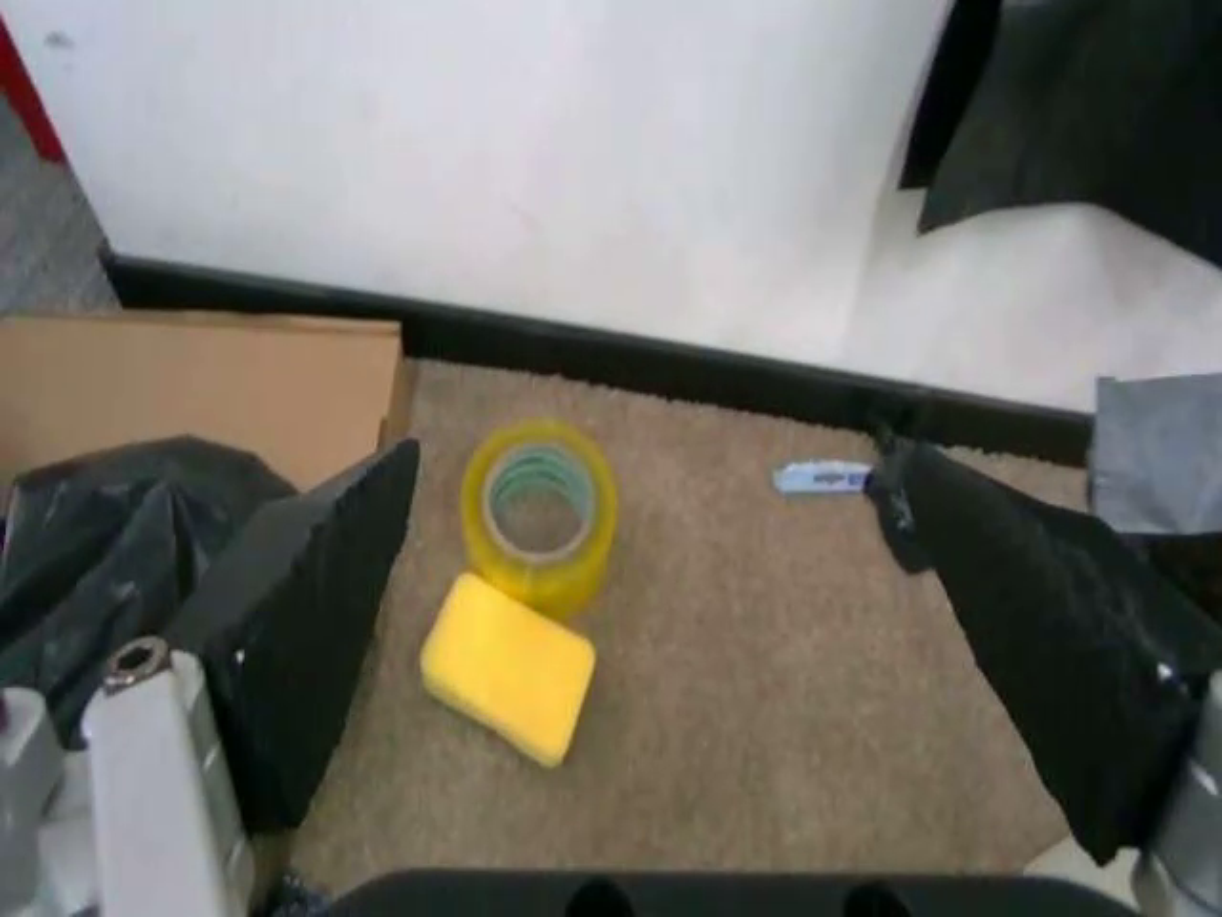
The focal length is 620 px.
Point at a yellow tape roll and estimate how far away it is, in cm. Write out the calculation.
Position in the image: (541, 453)
Endpoints: (461, 496), (613, 534)
Apparent size = √((613 - 461)² + (534 - 496)²) = 157 px
Physical size ≈ 11.9 cm
Depth = focal length × physical size / apparent size = 620 × 11.9 / 157 = 47.0 cm
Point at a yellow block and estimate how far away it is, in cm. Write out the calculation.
Position in the image: (499, 660)
Endpoints: (433, 626), (579, 710)
Apparent size = √((579 - 433)² + (710 - 626)²) = 168 px
Physical size ≈ 11.2 cm
Depth = focal length × physical size / apparent size = 620 × 11.2 / 168 = 41.3 cm
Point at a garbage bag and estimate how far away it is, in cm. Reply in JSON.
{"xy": [117, 533], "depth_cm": 31.2}
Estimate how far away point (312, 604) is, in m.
0.086
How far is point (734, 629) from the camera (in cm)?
49.8
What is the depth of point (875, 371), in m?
0.570
